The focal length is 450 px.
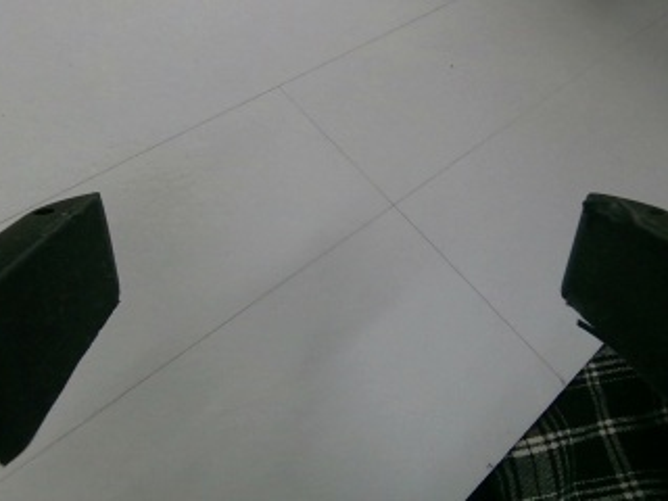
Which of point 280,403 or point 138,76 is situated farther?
point 138,76

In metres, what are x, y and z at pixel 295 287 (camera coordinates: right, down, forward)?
(-0.017, 0.016, 0.195)

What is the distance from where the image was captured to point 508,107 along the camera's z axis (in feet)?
0.871

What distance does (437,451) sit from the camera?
0.175 meters

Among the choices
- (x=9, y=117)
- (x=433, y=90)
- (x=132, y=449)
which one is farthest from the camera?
(x=433, y=90)

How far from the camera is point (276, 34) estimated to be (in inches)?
10.35

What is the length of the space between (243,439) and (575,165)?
0.221m

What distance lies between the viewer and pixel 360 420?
175 millimetres

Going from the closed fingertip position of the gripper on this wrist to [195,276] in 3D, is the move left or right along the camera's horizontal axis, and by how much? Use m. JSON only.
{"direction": "left", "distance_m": 0.058}

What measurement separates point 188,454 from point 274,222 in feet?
0.333

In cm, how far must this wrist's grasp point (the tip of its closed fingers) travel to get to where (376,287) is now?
9.8

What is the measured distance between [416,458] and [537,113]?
203 millimetres

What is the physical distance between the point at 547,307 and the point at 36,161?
0.244 meters

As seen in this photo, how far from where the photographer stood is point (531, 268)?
0.220 metres

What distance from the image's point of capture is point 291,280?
0.196 meters

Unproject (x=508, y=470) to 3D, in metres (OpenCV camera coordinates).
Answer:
(0.067, 0.085, 0.178)

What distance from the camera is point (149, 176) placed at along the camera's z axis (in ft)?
0.680

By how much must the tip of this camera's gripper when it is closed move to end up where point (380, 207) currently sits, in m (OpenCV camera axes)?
(0.023, -0.016, 0.113)

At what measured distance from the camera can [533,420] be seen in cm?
18.7

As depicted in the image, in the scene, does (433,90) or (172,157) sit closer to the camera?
(172,157)

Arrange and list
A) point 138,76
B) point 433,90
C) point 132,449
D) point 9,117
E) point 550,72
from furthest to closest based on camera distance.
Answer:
1. point 550,72
2. point 433,90
3. point 138,76
4. point 9,117
5. point 132,449

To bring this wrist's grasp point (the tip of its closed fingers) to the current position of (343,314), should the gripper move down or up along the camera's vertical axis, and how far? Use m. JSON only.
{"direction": "down", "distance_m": 0.032}

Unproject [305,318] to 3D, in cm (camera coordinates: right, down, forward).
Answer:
(-1.2, 2.8, 18.9)

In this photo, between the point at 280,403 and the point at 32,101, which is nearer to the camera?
the point at 280,403

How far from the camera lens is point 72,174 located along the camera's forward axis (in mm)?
201

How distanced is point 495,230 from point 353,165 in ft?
0.251

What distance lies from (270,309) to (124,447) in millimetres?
73
